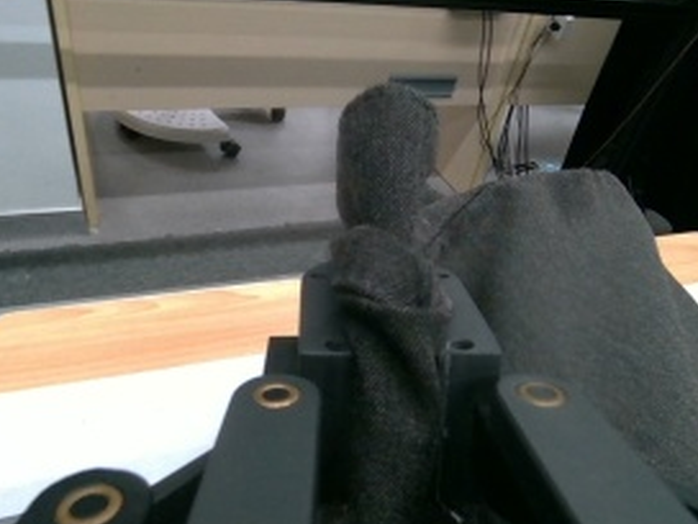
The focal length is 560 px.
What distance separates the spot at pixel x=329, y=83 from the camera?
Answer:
1.44 m
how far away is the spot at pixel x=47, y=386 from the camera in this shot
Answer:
0.35 m
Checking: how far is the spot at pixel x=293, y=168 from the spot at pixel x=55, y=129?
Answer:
0.78 m
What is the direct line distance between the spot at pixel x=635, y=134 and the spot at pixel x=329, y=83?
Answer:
0.77 m
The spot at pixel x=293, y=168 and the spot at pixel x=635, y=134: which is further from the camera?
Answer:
the spot at pixel x=293, y=168
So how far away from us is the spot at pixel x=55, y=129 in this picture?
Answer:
1.21 m
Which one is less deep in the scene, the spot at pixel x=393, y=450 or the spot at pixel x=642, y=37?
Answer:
the spot at pixel x=393, y=450
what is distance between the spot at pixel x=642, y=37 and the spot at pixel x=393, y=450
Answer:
1.53 m
